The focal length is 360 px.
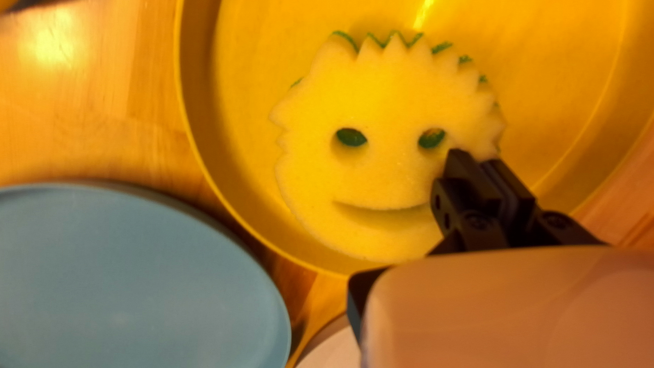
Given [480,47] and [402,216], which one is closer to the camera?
[402,216]

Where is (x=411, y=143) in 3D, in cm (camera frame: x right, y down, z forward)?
(3.6, -1.6, 14.6)

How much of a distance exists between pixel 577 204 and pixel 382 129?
16.3 centimetres

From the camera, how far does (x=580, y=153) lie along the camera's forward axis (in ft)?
0.743

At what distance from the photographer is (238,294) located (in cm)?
26.5

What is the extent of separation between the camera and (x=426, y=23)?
0.184 meters

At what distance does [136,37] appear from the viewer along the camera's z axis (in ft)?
0.584

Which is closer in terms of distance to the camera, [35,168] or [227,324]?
[35,168]

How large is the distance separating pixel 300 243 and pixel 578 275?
0.573 ft

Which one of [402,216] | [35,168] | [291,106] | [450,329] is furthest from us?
[35,168]

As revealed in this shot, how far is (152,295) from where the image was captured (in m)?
0.259

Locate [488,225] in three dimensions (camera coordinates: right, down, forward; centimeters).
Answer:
(5.0, 1.3, 10.9)

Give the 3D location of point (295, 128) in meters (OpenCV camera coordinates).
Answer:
(-0.011, -0.022, 0.146)

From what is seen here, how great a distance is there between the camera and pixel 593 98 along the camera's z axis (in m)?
0.211

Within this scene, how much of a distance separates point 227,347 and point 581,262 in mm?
281

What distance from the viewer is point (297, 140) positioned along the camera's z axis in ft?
0.484

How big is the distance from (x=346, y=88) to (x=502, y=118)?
6.4 centimetres

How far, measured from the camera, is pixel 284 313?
248mm

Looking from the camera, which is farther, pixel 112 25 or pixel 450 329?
pixel 112 25

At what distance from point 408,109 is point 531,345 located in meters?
0.097

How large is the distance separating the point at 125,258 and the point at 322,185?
16.4 cm

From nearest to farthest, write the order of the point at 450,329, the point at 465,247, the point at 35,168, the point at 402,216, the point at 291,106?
the point at 450,329
the point at 465,247
the point at 291,106
the point at 402,216
the point at 35,168

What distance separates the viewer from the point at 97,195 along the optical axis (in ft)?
0.707
